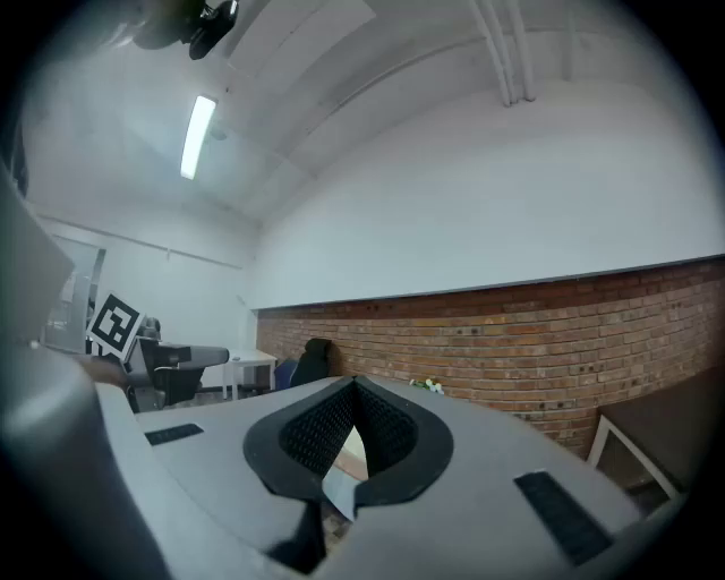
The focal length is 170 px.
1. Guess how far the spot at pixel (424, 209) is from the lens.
approximately 1.001 metres
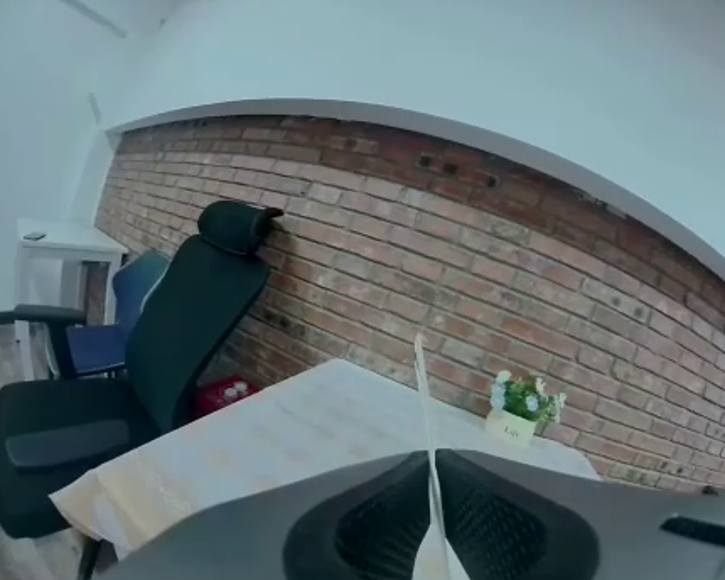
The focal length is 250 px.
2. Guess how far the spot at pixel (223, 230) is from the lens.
approximately 0.749 metres
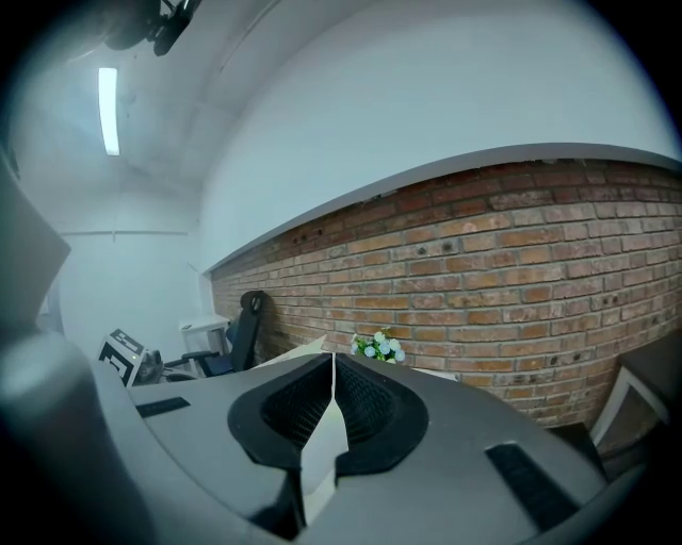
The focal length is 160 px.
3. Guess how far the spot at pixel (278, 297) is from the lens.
approximately 1.026 metres
